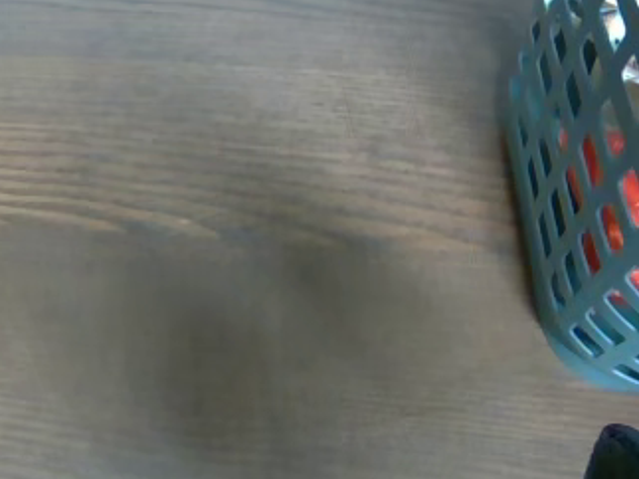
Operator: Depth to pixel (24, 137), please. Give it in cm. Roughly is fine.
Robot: 42 centimeters
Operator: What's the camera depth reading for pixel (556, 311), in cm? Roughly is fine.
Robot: 35 centimeters
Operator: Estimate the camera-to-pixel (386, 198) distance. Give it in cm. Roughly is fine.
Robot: 43 centimeters
